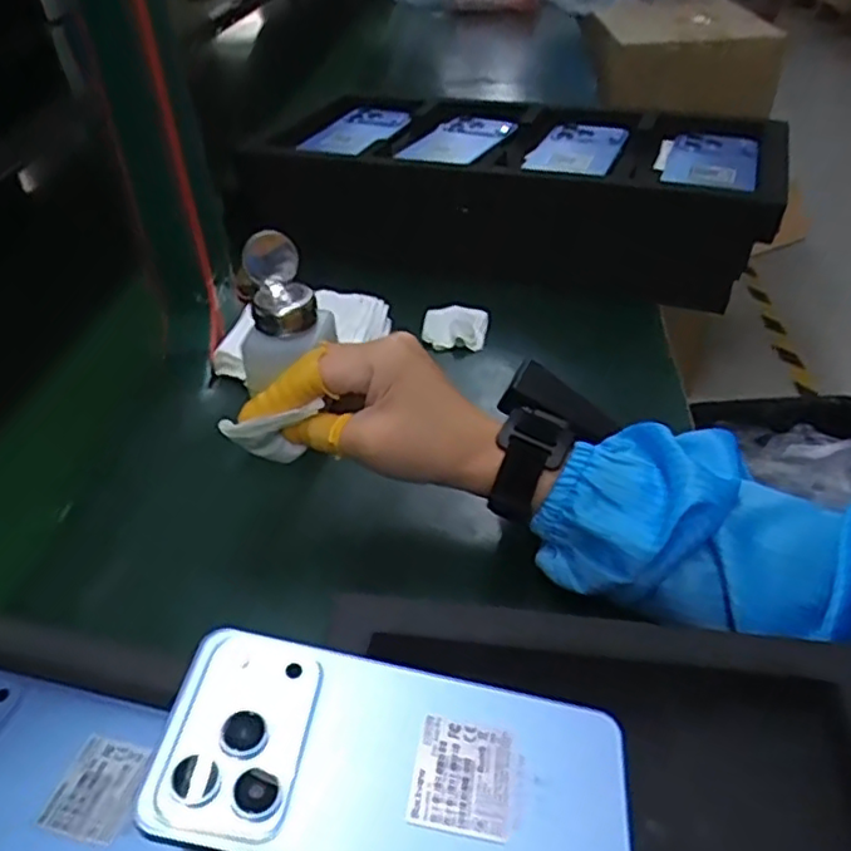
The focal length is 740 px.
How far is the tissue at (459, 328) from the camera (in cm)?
61.4
